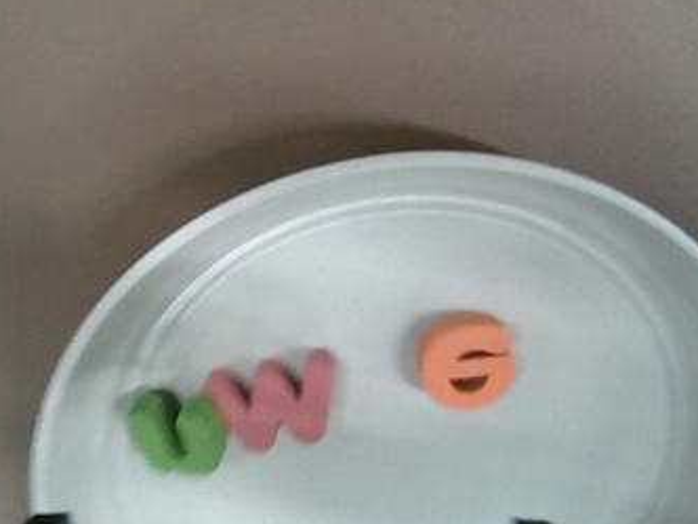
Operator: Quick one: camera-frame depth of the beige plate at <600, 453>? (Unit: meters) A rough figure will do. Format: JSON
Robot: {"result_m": 0.24}
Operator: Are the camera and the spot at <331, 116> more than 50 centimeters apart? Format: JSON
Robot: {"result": false}
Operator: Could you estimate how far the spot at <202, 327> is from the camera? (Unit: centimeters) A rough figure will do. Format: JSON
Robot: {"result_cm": 21}
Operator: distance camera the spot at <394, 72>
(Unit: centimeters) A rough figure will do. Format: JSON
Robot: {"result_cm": 19}
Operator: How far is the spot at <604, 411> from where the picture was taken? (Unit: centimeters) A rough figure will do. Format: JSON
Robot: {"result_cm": 23}
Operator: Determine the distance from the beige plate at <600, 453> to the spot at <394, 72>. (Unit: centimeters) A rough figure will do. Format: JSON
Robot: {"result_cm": 13}
